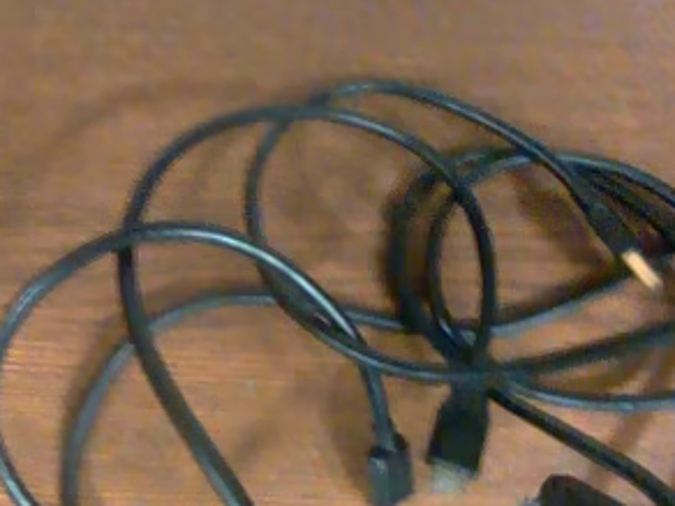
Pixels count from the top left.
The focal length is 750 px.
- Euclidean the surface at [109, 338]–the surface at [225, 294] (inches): 1.7
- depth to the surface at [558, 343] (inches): 11.1
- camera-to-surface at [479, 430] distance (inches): 9.7
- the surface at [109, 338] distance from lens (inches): 9.9
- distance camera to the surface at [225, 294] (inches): 10.3
